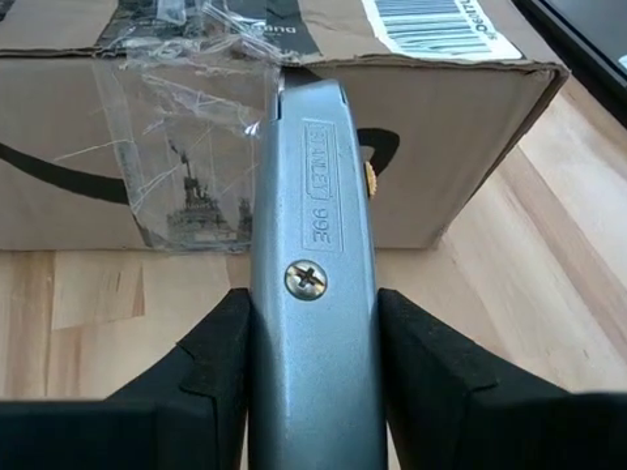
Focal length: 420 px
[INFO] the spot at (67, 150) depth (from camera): 16 cm
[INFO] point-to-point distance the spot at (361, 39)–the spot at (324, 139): 6 cm
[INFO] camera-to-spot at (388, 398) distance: 9 cm
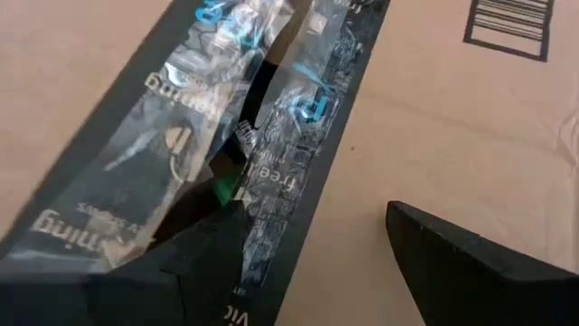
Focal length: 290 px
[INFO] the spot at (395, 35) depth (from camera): 13 cm
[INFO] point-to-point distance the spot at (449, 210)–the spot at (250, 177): 7 cm
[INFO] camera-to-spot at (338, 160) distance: 11 cm
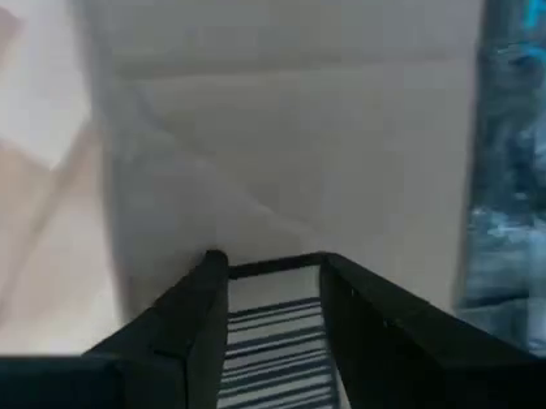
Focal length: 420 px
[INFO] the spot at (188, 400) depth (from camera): 6 cm
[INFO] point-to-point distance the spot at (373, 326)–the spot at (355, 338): 1 cm
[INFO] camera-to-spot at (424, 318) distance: 7 cm
